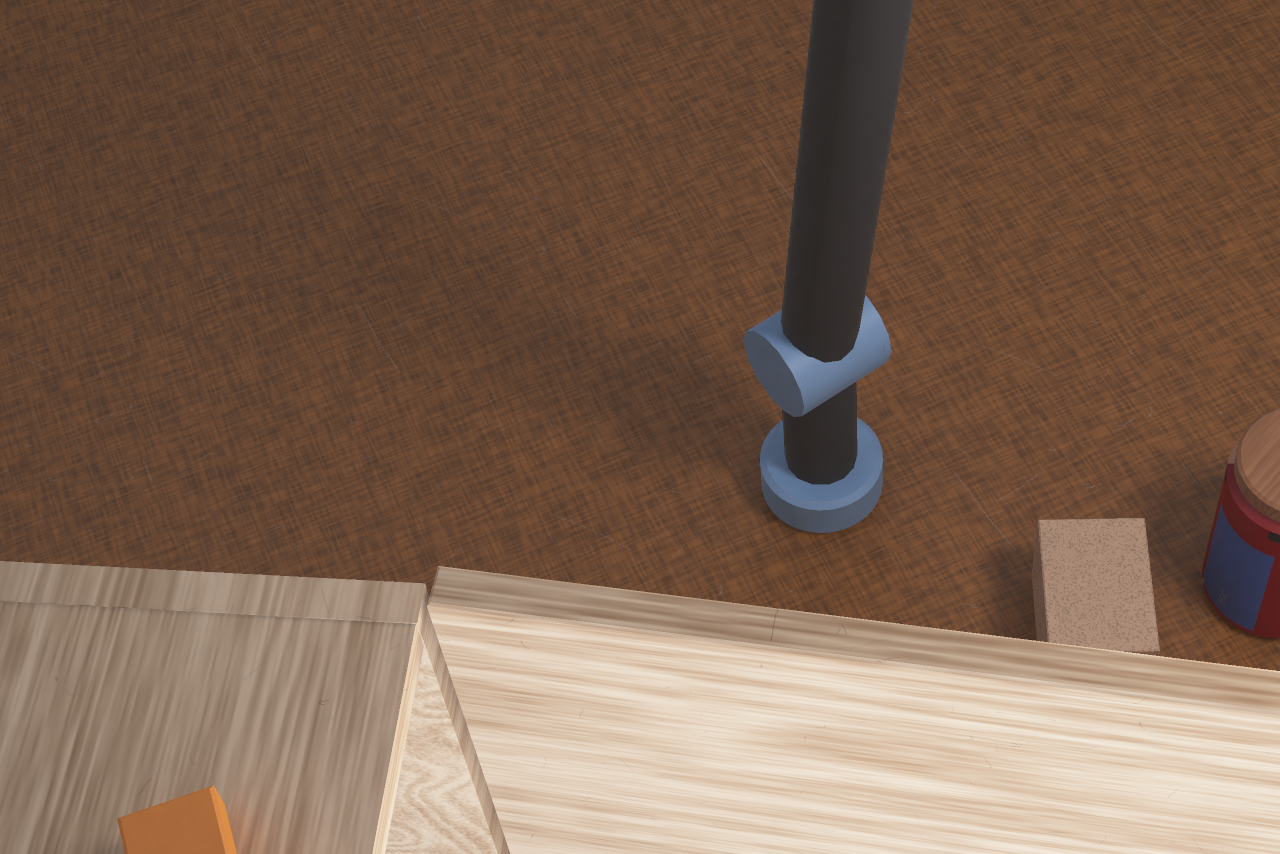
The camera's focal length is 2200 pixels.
**Question:** The box near x=1094, y=585 vs the spot at x=143, y=117, which is nearer the lens?
**Answer:** It's the box near x=1094, y=585.

**Question:** The spot at x=831, y=455 vs the spot at x=580, y=597, which is nearer the lens?
**Answer:** It's the spot at x=580, y=597.

**Question:** The spot at x=1125, y=557 vs the spot at x=881, y=174, which is nearer the lens?
**Answer:** It's the spot at x=881, y=174.

**Question:** What is the distance between the camera and the spot at x=870, y=485 (m)?
**Answer:** 1.38 m or so.

**Question:** what depth is the spot at x=818, y=561 at
[m]
**Answer:** 1.39 m.

**Question:** What's the as-the-crow-flies distance from the spot at x=580, y=597 to the box near x=1094, y=585 (m)?
**Answer:** Approximately 0.70 m.

